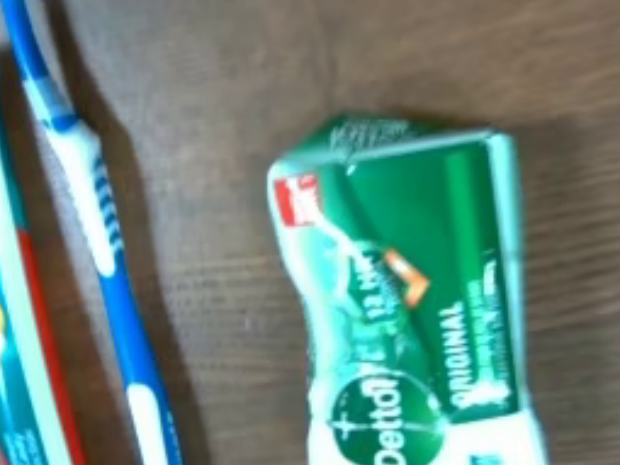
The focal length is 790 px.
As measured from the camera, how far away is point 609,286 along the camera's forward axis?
0.190 m

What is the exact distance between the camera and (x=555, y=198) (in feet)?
0.620

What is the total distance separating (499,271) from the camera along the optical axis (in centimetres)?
16.8

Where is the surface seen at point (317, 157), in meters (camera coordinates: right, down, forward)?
(0.002, -0.016, 0.177)

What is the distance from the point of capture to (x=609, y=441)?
0.196m

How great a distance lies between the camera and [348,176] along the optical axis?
17.4 centimetres

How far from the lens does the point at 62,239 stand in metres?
0.223

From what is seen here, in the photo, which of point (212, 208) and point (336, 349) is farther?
point (212, 208)

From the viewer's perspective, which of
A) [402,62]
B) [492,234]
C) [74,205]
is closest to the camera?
[492,234]

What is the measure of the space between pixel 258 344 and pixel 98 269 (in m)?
0.046

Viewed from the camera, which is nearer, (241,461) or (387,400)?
(387,400)

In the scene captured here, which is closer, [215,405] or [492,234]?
[492,234]

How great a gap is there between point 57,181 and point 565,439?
0.498 ft

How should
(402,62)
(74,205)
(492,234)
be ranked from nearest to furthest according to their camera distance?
(492,234)
(402,62)
(74,205)

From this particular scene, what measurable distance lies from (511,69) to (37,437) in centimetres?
15.4

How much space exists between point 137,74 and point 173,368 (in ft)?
0.260

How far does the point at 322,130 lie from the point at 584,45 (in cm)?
6.5

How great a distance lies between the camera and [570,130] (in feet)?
0.609

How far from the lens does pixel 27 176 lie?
222 millimetres

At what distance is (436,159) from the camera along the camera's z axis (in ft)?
0.559

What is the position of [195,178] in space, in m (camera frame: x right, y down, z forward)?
(-0.029, -0.014, 0.211)

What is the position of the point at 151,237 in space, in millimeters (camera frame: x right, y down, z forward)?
(-42, 2, 217)

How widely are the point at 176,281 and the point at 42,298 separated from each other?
0.040 m
